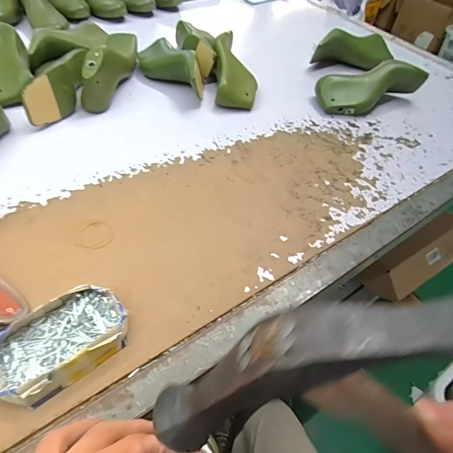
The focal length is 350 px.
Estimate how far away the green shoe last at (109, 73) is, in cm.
68.7
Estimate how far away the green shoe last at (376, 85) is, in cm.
72.2
